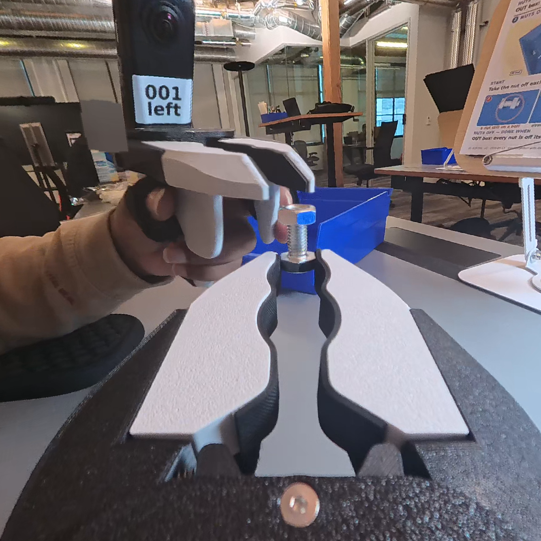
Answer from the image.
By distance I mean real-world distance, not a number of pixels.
Distance, the point at (229, 234) to the point at (360, 1)? Answer in a sentence. -> The vector from the point at (229, 234) to the point at (360, 1) has a length of 5065 mm.
hey which is further back, the point at (190, 342) or the point at (360, 1)
Answer in a sentence. -> For the point at (190, 342) versus the point at (360, 1), the deeper object is the point at (360, 1).
the depth at the point at (130, 176)? Answer in a sentence. -> The z-distance from the camera to the point at (130, 176) is 1589 mm.
